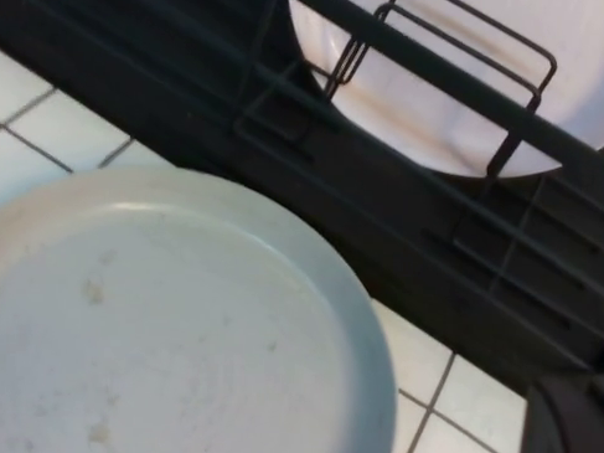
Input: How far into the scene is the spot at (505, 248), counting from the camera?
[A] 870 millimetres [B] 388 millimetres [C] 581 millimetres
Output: B
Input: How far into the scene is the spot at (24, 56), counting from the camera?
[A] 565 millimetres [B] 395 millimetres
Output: B
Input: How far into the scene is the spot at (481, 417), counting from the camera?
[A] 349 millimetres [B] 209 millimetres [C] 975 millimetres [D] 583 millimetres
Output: A
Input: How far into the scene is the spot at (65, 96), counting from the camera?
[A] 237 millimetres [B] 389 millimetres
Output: B
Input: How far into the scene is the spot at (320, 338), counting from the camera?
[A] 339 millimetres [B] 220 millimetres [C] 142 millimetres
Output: A
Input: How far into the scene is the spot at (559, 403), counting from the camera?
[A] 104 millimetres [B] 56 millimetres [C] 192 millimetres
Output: A
